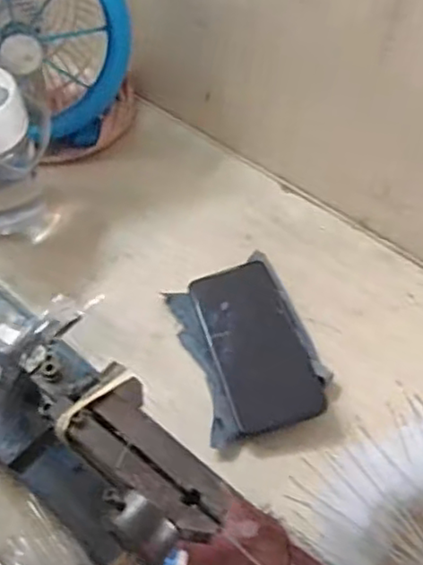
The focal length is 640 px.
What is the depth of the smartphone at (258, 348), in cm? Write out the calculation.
Edge pixels: (232, 268), (289, 429)
Real size across the line of sight ≈ 15.2 cm
Size in the image = √((289 - 232)² + (429 - 268)²) = 171 px
Depth = focal length · real size / size in the image = 640 · 15.2 / 171 = 56.9 cm
